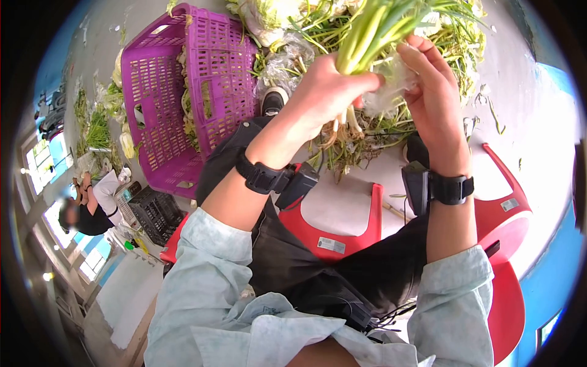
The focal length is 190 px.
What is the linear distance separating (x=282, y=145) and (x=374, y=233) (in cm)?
50.5

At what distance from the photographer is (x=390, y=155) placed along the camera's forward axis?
0.725 meters

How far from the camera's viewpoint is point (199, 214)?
0.233m

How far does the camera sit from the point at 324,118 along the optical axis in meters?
0.192

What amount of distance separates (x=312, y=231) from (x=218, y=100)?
1.550 ft

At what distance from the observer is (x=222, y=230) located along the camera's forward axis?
0.231 metres

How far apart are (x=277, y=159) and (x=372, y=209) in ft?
1.820

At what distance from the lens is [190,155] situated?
0.821 m

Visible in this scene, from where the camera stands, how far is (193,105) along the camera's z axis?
37.7 cm

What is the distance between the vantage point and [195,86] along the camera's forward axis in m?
0.363

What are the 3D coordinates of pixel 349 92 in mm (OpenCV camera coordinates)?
(52, -100, 176)

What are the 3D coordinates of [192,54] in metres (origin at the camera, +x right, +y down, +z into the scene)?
(-0.267, -0.326, 0.320)

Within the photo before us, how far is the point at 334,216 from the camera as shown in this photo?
967mm

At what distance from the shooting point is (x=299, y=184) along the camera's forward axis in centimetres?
24.1

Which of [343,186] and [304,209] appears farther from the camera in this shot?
[304,209]

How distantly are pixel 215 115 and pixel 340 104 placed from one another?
0.419m

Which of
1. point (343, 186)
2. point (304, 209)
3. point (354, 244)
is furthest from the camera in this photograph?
point (304, 209)

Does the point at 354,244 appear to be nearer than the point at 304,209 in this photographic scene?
Yes

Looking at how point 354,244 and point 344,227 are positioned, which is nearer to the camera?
point 354,244

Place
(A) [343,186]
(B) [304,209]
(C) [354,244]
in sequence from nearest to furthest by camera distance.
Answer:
(C) [354,244], (A) [343,186], (B) [304,209]

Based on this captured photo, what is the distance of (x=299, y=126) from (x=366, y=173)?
0.679 meters

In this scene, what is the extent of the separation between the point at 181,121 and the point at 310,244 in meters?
0.817

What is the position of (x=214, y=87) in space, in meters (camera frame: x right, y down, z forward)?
(-0.245, -0.282, 0.442)
